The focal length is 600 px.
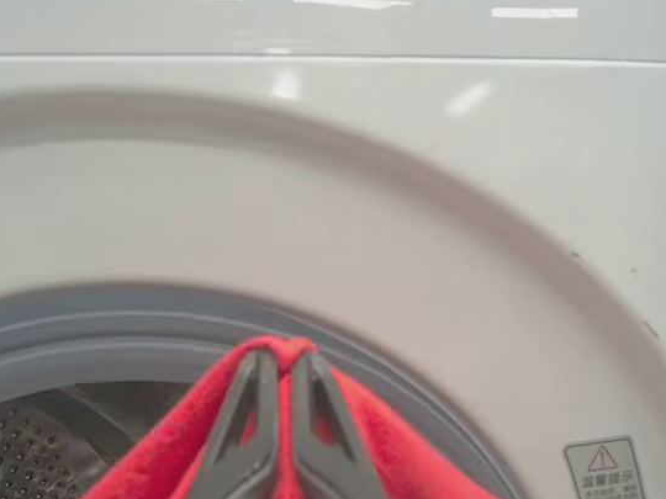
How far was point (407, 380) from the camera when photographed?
215mm

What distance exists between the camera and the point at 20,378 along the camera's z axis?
0.19 m

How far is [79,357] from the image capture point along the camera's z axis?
19.6 cm

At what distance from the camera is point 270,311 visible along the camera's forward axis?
20.7cm

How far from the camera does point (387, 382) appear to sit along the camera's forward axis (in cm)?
20.8

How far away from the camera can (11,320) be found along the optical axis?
191 mm

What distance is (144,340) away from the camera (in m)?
0.20

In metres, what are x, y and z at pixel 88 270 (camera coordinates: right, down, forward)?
(-0.081, 0.007, 0.192)

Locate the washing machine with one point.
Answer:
(249, 187)

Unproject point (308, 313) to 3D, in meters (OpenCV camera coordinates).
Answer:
(-0.008, 0.023, 0.205)

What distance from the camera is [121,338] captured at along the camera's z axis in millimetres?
200
